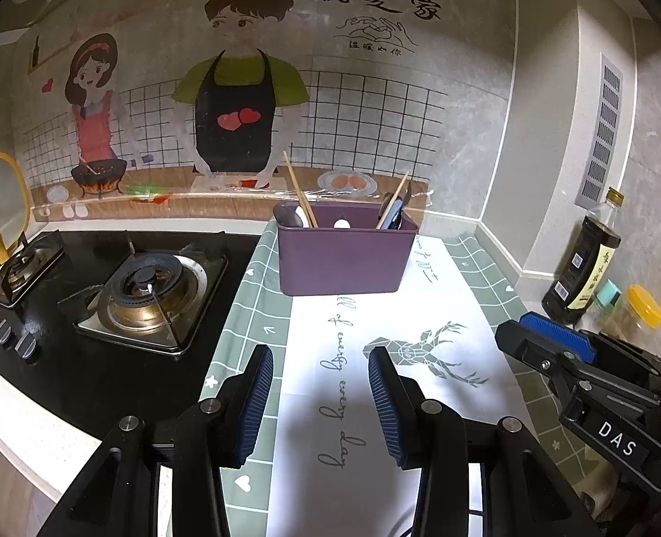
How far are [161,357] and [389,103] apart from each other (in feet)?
1.777

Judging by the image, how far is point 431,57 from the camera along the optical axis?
1.275 ft

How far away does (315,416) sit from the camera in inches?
9.82

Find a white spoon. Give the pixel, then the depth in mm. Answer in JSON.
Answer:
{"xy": [302, 217], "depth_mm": 373}

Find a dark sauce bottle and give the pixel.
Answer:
[586, 262]

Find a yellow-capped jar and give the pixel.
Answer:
(638, 317)

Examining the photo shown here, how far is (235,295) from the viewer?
0.374 metres

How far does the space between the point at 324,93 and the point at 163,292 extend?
1.391 ft

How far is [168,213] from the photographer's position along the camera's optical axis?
557mm

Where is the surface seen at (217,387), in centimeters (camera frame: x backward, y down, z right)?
(-24.5, 11.7, -11.2)

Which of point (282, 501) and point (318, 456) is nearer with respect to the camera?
point (282, 501)

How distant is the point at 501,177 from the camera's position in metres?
0.490

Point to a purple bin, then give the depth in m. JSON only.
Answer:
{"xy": [346, 258], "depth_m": 0.370}

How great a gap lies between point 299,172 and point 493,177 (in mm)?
418

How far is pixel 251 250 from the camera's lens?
18.41 inches

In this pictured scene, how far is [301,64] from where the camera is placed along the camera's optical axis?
1.334 feet

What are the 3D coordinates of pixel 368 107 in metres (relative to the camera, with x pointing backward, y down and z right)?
(-0.455, -0.298, 0.073)

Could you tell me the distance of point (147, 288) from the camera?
1.068 ft

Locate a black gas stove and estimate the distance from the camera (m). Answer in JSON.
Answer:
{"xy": [144, 285], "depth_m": 0.323}

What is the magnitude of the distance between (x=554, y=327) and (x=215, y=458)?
7.41 inches

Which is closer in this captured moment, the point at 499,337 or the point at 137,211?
the point at 499,337

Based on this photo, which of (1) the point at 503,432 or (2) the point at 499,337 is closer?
(1) the point at 503,432
